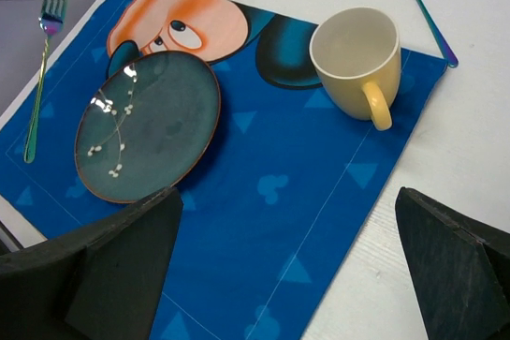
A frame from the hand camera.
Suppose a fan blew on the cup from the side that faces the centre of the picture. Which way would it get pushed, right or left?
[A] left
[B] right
B
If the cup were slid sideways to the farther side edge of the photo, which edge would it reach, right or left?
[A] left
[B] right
A
